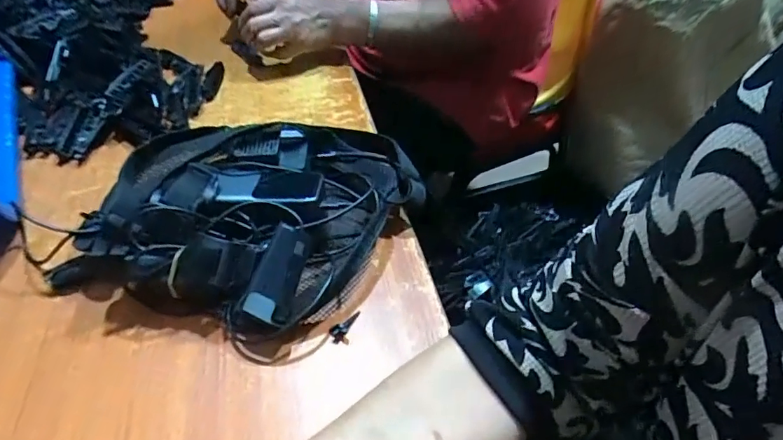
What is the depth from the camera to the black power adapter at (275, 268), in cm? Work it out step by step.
Edge pixels: (294, 226), (261, 321)
True span parallel to the image plane ≈ 7.5 cm
Span in pixels = √((294 - 261)² + (321 - 226)²) = 101 px
Focal length ≈ 500 px
Distance = focal length · true span / span in pixels = 500 · 7.5 / 101 = 37.1 cm
